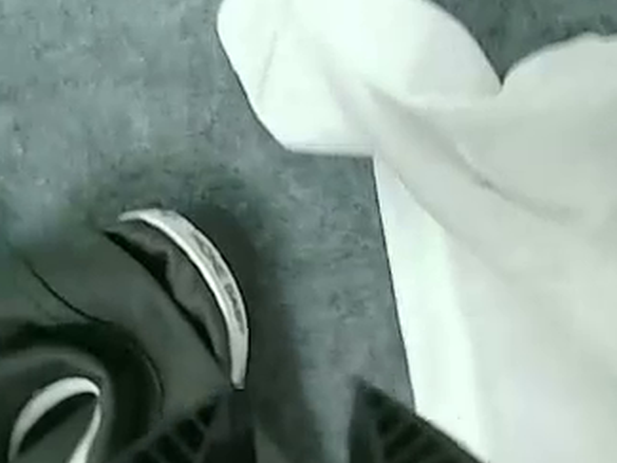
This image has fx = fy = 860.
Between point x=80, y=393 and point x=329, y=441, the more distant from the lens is point x=329, y=441.
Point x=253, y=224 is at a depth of 9.4 inches.
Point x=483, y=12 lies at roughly 8.9 inches from the camera.
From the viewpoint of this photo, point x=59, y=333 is 7.9 inches away.
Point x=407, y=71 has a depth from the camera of 8.1 inches.
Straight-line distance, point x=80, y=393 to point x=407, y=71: 4.2 inches.
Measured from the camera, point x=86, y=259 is 8.1 inches away.
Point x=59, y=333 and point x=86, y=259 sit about 0.7 inches from each other.
